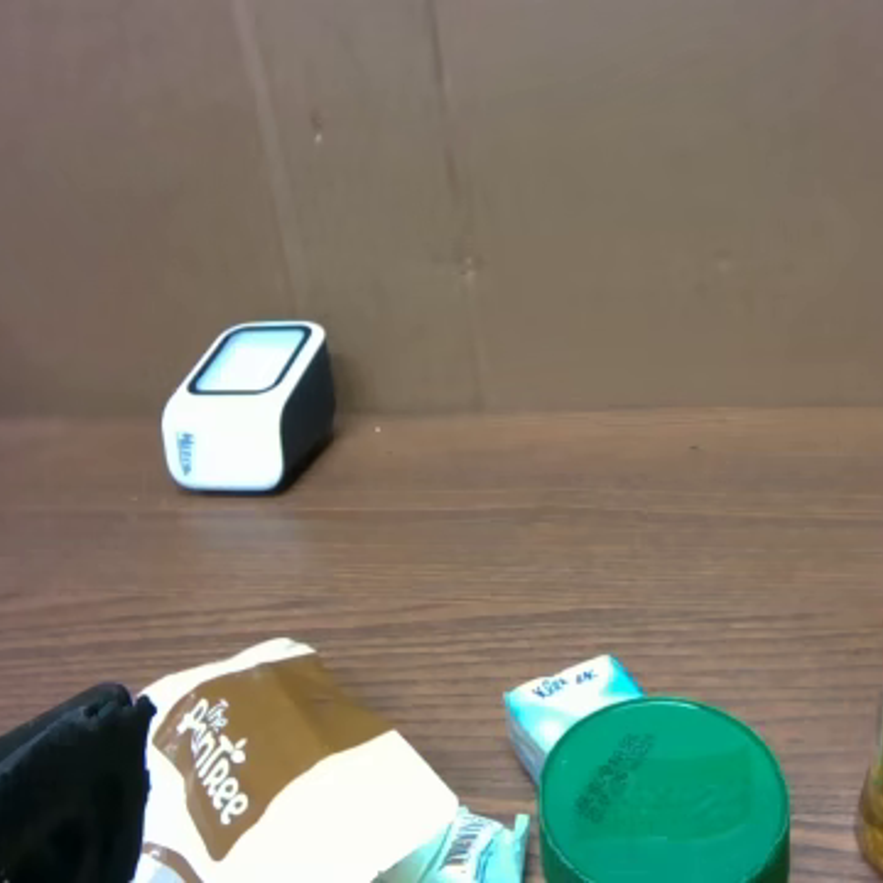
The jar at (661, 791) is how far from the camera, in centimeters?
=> about 20.8 centimeters
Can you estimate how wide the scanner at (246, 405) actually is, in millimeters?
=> about 116 millimeters
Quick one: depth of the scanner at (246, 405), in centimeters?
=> about 53.6 centimeters
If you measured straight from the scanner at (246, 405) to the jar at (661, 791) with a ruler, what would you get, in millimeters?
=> about 421 millimeters
